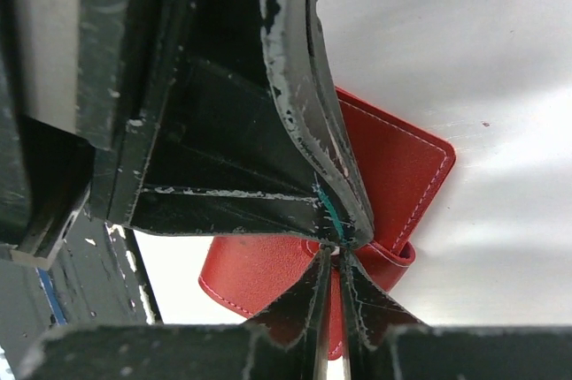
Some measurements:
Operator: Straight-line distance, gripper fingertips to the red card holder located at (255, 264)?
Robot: 36 mm
